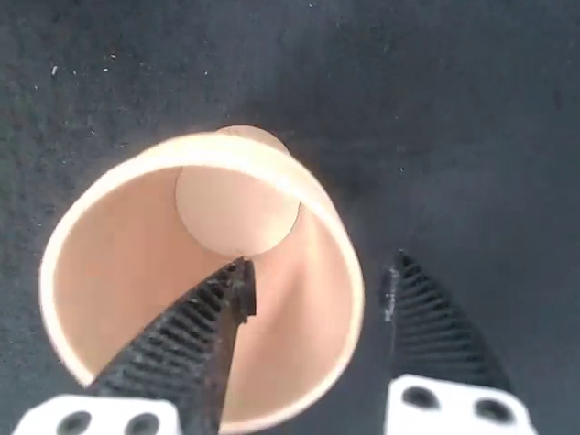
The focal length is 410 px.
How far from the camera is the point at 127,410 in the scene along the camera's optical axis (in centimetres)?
7.5

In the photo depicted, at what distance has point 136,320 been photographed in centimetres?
13.0

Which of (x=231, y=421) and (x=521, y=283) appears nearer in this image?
(x=231, y=421)

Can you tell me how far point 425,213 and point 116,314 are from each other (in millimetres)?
141

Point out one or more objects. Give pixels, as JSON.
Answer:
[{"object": "paper cup", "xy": [126, 245]}]

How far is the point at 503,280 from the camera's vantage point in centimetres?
21.3

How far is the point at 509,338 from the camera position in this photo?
0.227 metres

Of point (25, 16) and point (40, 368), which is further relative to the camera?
point (40, 368)

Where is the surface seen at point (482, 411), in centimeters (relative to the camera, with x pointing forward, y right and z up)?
(7.7, 3.5, -3.5)

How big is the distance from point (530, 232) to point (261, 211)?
13.0cm

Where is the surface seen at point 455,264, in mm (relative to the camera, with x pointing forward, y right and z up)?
(209, 83, -23)

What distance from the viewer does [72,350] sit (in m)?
0.106

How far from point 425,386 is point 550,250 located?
164mm

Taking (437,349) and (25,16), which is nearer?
(437,349)

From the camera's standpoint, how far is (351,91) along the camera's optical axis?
0.579 ft

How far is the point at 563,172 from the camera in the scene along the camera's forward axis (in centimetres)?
19.2

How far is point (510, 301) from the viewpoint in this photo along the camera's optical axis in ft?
0.716

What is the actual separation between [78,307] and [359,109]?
131 millimetres
